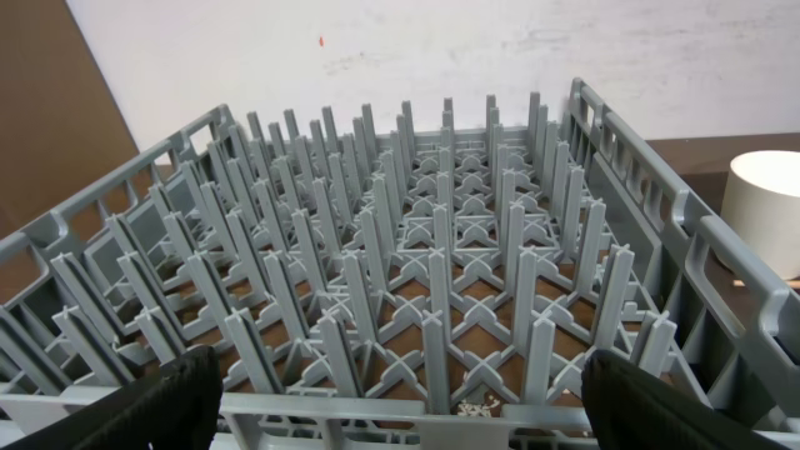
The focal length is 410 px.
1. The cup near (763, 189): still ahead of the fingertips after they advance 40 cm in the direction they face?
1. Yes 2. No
2
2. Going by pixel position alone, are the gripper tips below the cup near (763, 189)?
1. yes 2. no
1
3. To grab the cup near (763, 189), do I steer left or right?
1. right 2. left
1
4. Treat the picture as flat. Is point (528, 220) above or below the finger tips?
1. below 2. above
2
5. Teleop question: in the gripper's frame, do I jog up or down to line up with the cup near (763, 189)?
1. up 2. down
2
